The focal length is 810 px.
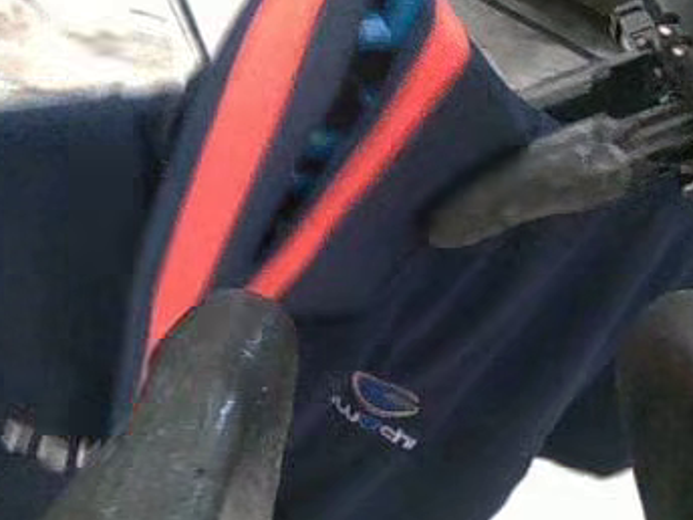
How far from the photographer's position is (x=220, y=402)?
73 mm

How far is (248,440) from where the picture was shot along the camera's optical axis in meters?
0.073

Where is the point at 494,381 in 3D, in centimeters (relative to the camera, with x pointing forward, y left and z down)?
(29.9, -5.6, 4.6)

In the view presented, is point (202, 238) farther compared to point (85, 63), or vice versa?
point (85, 63)

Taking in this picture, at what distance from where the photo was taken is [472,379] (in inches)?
11.79

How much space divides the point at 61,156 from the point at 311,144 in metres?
0.065

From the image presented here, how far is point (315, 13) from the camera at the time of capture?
0.178 metres

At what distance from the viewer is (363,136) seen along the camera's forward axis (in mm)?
205

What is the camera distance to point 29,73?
1.209 metres

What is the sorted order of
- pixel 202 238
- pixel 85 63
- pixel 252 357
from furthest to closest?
pixel 85 63
pixel 202 238
pixel 252 357

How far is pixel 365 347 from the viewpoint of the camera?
0.277 m

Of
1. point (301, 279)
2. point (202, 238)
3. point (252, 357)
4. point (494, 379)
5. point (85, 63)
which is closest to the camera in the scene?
point (252, 357)

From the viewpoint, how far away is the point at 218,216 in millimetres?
187

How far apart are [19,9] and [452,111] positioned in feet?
4.133

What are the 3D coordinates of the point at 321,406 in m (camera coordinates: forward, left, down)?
(0.289, 0.008, 0.052)

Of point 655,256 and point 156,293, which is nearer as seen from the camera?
point 156,293

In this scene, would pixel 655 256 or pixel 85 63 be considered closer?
pixel 655 256

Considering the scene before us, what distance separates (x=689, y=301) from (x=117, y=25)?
135.8 centimetres

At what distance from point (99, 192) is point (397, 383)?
12.8 centimetres

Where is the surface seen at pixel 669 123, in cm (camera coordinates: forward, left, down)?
(23.2, -9.3, -3.9)

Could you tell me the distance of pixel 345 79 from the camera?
19.5cm

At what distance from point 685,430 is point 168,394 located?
51mm
